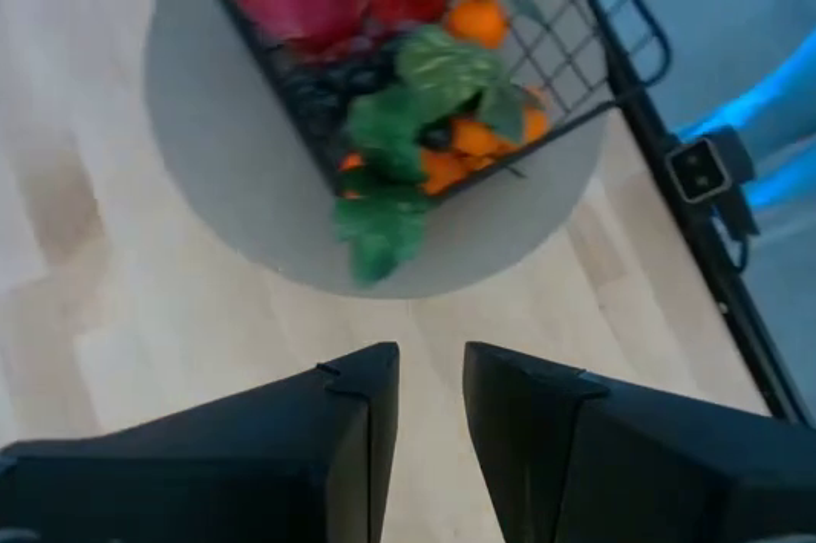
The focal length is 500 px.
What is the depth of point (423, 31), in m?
0.28
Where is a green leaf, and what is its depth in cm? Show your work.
Pixel: (447, 68)
Edge pixels: (417, 29), (468, 100)
Apparent size = sqrt((468 - 417)**2 + (100 - 29)**2) = 87 px
Physical size ~ 4.9 cm
Depth = focal length * physical size / apparent size = 500 * 4.9 / 87 = 28.2 cm
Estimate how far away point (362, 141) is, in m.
0.22
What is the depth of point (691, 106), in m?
1.18
